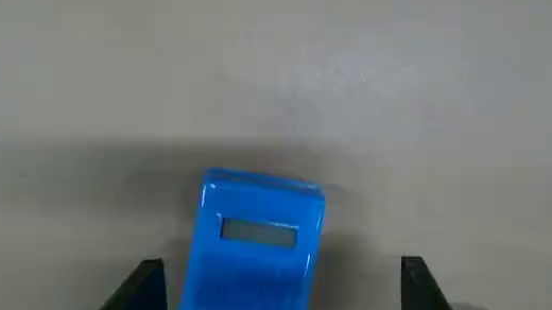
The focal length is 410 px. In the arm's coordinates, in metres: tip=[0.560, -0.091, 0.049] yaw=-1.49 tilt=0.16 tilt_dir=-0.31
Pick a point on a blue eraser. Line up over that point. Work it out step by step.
Blue eraser: at (247, 275)
Going straight down, the gripper lands at: (286, 251)
Gap right in the picture: about -0.016 m
Gap up in the picture: about -0.010 m
Picture right, in the arm's axes = (cos(yaw), sin(yaw)) = (cos(-1.49), sin(-1.49)) = (0.081, -0.997)
Picture up, in the arm's axes = (-sin(yaw), cos(yaw)) = (0.997, 0.081)
Move = gap right * picture right + gap up * picture up = -0.016 * (0.081, -0.997) + (-0.010) * (0.997, 0.081) = (-0.011, 0.015) m
Goal = tip + move = (0.560, -0.091) + (-0.011, 0.015) = (0.549, -0.076) m
Distance to move = sqrt((-0.011)^2 + 0.015^2) = 0.019 m
Lined up before the move (within 0.02 m)? 0.019 < 0.02, so yes
